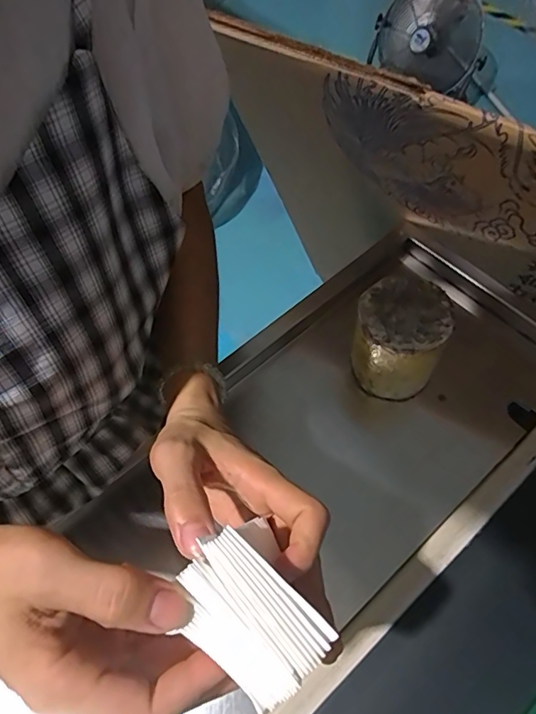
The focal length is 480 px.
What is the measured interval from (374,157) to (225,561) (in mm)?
383

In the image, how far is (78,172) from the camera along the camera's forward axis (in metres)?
0.220

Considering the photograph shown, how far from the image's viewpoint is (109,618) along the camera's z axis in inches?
7.58

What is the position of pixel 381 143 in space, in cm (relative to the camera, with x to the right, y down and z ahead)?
(10.0, -18.9, 42.6)

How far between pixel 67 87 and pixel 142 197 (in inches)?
2.83

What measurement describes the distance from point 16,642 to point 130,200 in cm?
21.5

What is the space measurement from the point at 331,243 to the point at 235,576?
3.020ft

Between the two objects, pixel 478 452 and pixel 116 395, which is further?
pixel 478 452

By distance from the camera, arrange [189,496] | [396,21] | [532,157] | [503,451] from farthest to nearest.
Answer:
[396,21], [503,451], [532,157], [189,496]

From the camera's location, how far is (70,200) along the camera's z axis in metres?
0.222

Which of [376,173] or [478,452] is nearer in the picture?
[376,173]

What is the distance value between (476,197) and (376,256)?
0.448ft

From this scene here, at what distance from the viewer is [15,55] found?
0.622 feet

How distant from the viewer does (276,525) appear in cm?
27.6

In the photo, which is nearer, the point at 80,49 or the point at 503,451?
the point at 80,49

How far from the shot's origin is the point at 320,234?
1069 mm

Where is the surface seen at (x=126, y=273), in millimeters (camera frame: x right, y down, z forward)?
(-81, -48, 276)

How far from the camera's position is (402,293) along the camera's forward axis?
0.429m

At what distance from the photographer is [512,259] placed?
20.58 inches

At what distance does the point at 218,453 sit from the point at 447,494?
49.0 cm

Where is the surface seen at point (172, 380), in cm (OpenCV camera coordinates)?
(-6.8, 1.6, 34.2)

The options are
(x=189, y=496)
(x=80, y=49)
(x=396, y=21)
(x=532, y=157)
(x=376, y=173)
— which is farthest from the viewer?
(x=396, y=21)

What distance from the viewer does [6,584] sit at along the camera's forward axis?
0.198 meters
